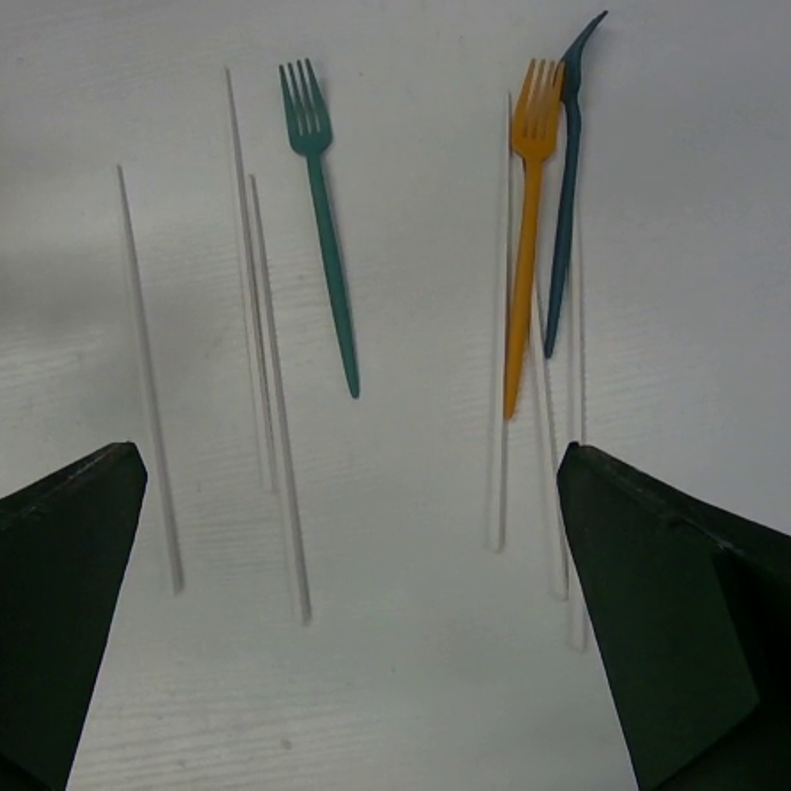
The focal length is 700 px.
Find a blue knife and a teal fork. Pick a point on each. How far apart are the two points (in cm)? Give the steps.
Blue knife: at (569, 185), depth ≈ 34.9 cm
Teal fork: at (326, 231), depth ≈ 36.4 cm
Offset across the image ≈ 12.4 cm
Depth offset = 36.4 − 34.9 = 1.5 cm
Total distance = √(offset across the image² + depth offset²) = √(12.4² + 1.5²) = 12.5 cm
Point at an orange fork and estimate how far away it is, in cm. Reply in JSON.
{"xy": [528, 242], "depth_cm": 34.4}
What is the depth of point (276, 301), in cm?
36.6
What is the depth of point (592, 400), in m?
0.337
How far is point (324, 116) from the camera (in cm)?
37.3
